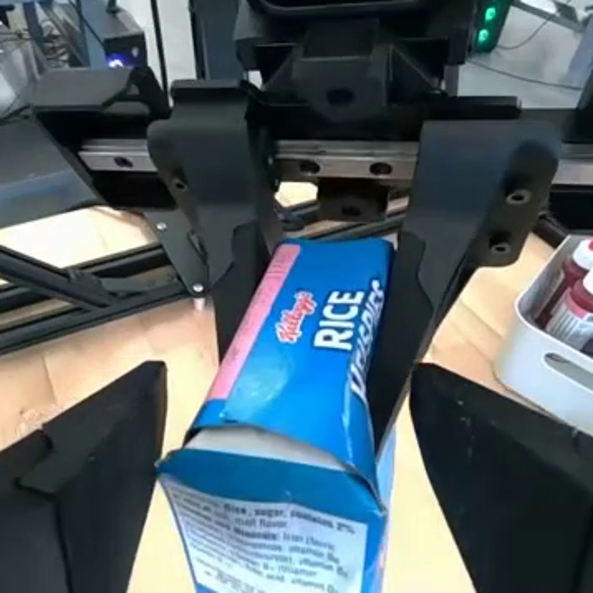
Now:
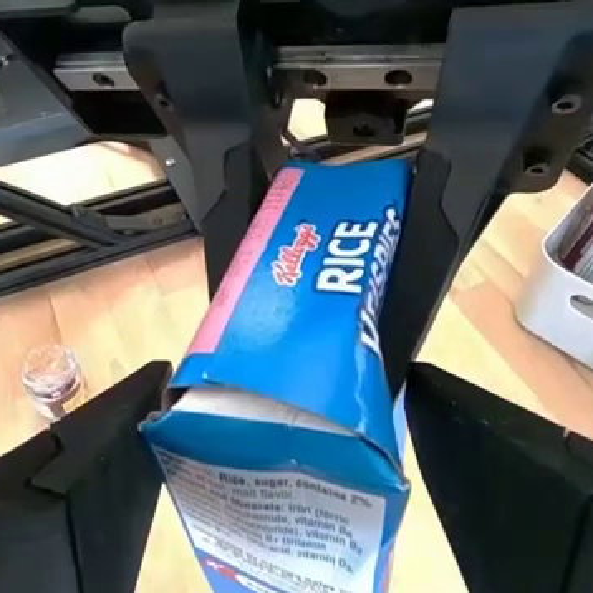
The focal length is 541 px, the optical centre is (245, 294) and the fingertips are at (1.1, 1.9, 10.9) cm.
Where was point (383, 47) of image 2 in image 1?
[367, 143]
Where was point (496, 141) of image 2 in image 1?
[463, 225]
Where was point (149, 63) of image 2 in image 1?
[170, 153]
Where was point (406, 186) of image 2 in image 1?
[388, 261]
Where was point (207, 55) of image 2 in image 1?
[221, 148]
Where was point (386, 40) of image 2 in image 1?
[370, 137]
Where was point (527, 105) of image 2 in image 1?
[487, 197]
